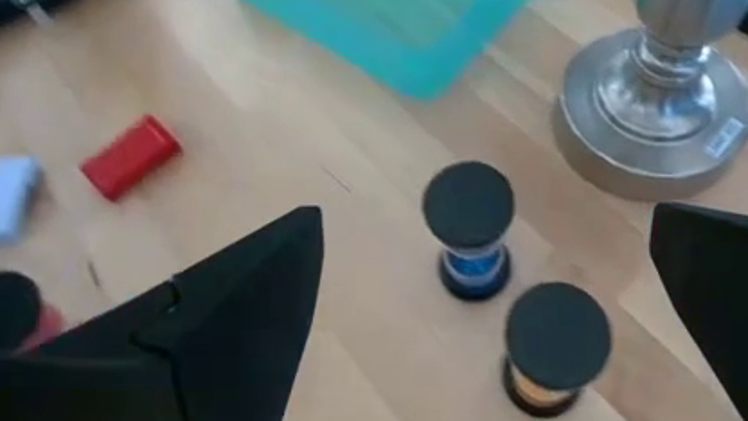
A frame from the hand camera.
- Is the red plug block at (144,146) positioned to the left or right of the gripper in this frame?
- left
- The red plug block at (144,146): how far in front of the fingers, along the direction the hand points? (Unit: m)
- 0.301 m
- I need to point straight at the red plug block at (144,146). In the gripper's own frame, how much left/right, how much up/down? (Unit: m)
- 0.229 m to the left / 0.104 m down
